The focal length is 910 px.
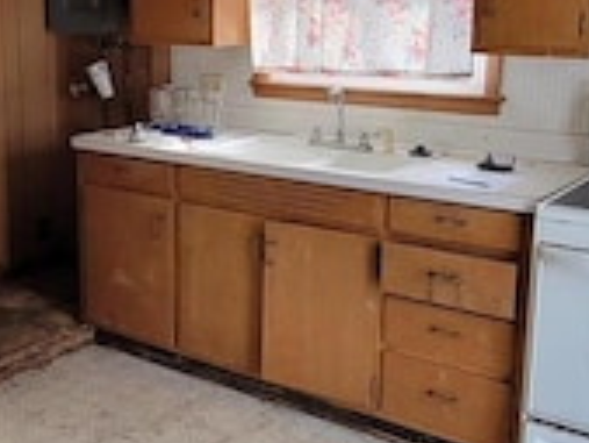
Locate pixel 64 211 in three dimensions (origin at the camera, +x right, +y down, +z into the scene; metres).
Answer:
(-1.21, -0.05, 4.62)

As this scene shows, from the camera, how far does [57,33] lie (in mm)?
4279

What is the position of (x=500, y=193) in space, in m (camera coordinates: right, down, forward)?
(0.55, -0.09, 2.77)

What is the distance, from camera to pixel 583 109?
3136 millimetres

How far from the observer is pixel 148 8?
356 centimetres

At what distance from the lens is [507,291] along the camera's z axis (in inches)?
110

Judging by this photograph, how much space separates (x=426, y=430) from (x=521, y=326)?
48 cm

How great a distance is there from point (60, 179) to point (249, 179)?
5.70ft

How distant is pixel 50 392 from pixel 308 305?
0.99 meters

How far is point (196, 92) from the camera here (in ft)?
12.3

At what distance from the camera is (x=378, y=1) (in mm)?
3318

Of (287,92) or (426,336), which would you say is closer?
(426,336)

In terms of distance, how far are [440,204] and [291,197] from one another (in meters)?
0.51

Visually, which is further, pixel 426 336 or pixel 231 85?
pixel 231 85

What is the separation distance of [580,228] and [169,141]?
5.04 feet

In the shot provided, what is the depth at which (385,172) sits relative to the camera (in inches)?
118

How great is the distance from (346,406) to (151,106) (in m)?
1.55

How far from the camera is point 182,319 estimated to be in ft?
11.3

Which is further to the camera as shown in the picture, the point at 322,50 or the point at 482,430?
the point at 322,50

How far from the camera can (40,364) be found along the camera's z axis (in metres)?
3.45

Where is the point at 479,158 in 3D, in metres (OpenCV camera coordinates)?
(0.59, -0.23, 3.28)
